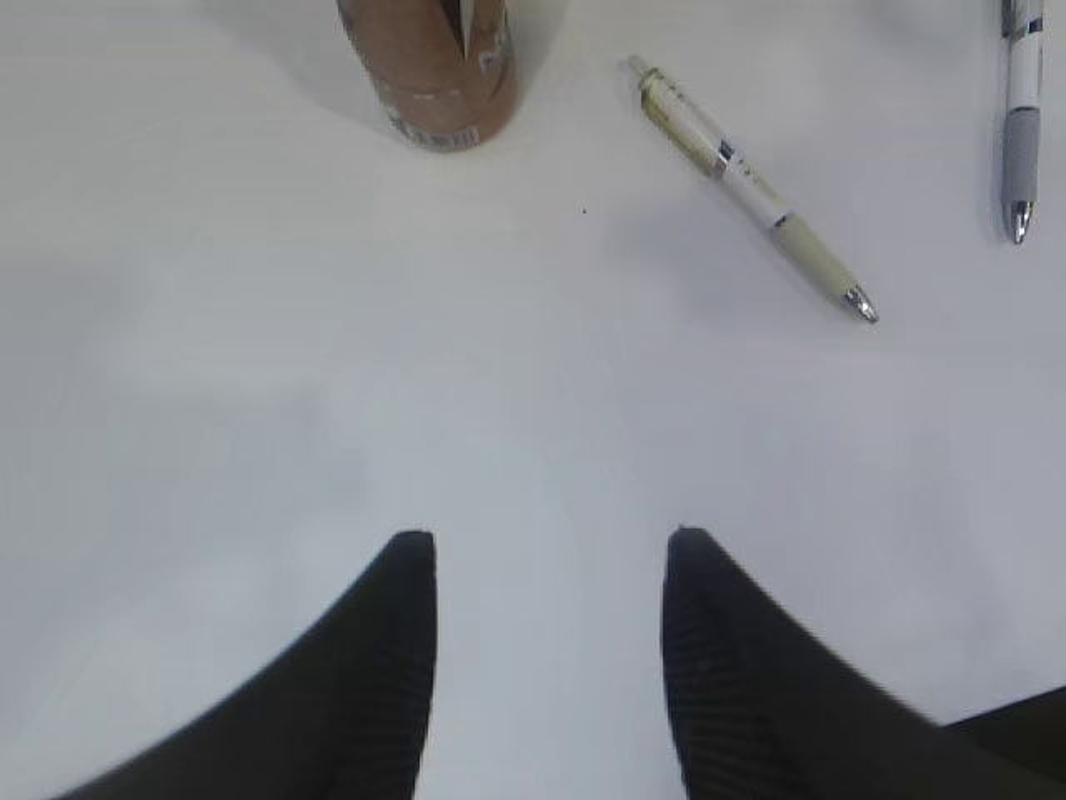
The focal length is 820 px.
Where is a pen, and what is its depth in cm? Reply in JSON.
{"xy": [663, 104], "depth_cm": 34.1}
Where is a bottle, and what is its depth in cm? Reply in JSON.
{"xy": [438, 57], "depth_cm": 27.8}
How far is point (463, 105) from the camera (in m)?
0.311
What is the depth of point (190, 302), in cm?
35.0
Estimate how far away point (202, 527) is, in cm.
33.6
